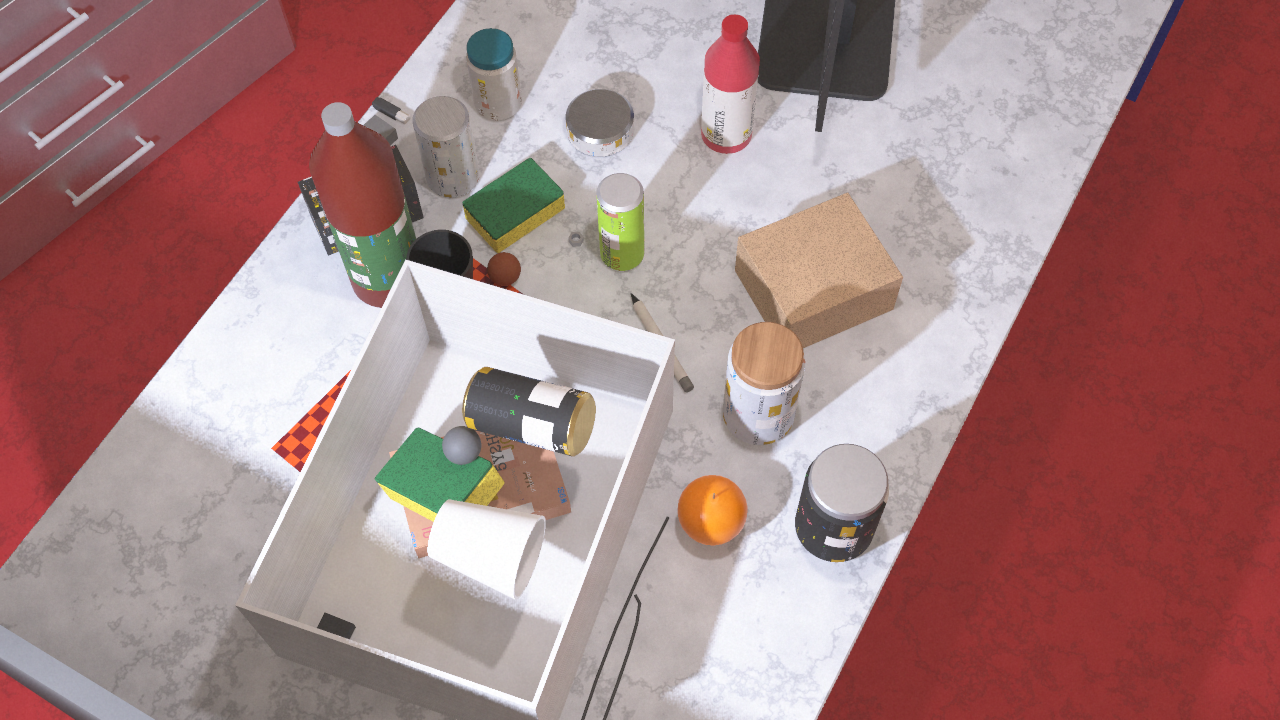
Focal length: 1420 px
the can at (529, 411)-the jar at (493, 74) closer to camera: the can
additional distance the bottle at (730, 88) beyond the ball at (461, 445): 0.2 m
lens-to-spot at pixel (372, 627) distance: 1.5 m
